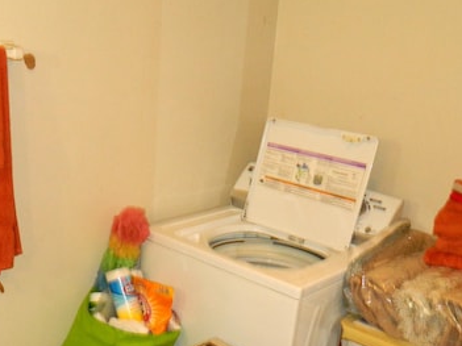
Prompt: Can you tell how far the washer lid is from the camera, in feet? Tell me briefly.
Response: The camera is 8.1 feet from the washer lid.

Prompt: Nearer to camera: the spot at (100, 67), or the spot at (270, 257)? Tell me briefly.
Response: the spot at (100, 67)

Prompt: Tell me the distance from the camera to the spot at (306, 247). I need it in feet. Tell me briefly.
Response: The camera is 8.1 feet from the spot at (306, 247).

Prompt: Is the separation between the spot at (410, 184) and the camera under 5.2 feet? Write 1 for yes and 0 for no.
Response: 0

